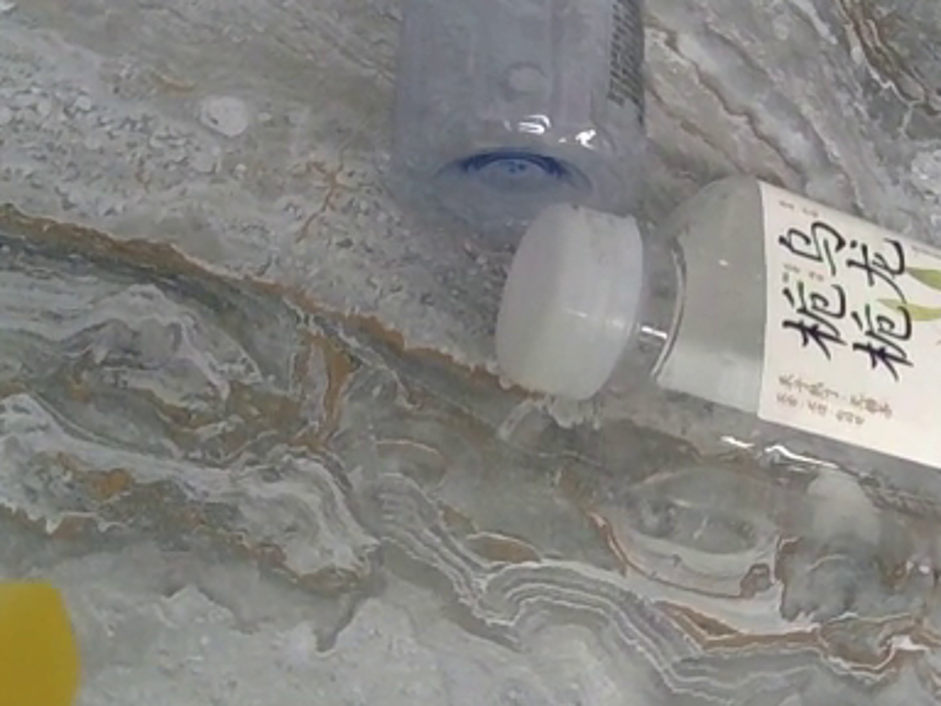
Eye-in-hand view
Would the hand remain short of the white-labelled bottle near x=866, y=351 following a 7 in forward move along its axis? Reply YES or NO. Answer: NO.
hand lined up w/ the white-labelled bottle near x=866, y=351 to within 2 in? Reply YES or NO. Answer: NO.
